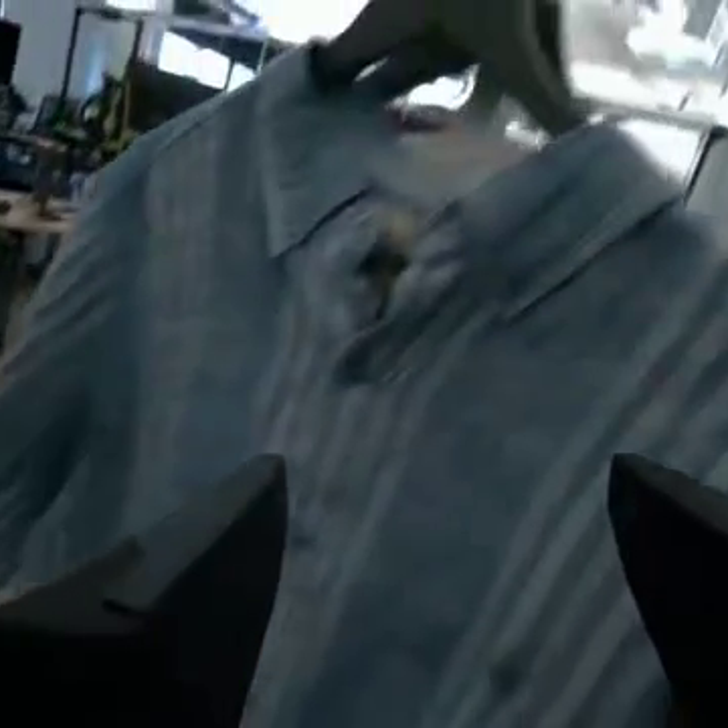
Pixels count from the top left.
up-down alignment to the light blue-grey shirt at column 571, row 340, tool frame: 2.8 centimeters down.
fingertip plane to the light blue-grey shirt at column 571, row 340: 15.5 centimeters.
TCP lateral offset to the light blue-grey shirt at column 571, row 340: 6.4 centimeters right.
